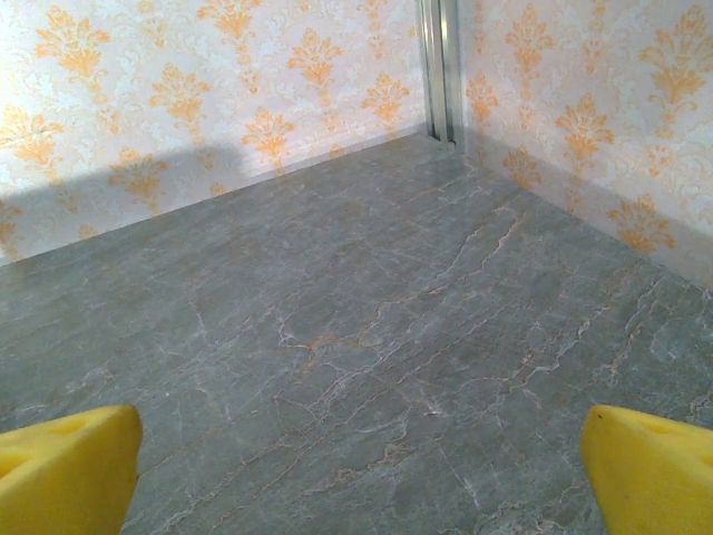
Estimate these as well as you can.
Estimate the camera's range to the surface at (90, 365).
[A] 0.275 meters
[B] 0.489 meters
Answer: A
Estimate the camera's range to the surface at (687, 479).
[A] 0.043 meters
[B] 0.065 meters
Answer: B
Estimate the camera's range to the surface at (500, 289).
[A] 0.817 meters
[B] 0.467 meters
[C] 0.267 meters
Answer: C
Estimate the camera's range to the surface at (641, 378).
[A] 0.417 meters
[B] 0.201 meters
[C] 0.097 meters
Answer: B
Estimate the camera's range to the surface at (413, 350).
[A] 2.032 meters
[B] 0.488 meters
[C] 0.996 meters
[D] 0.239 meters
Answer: D
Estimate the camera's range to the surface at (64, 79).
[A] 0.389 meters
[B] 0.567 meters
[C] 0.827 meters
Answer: A
